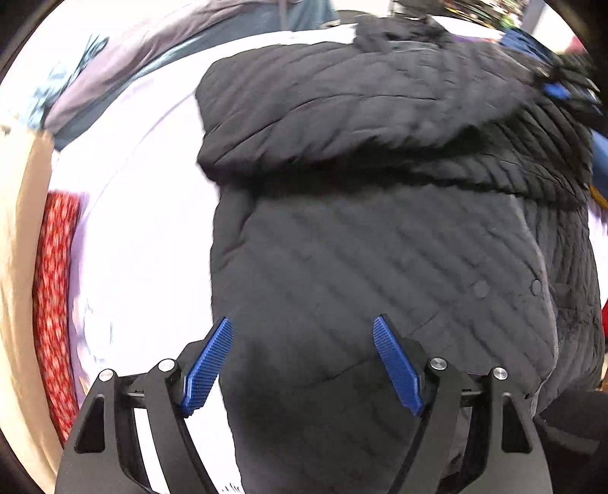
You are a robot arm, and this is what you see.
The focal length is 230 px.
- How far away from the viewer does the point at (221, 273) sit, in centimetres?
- That's 17.6 cm.
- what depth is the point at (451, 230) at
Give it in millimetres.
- The depth is 160 mm.
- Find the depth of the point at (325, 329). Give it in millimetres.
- That's 161 mm.
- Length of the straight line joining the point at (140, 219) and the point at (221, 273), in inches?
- 4.8 in or so.
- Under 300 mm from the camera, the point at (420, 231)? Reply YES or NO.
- YES.
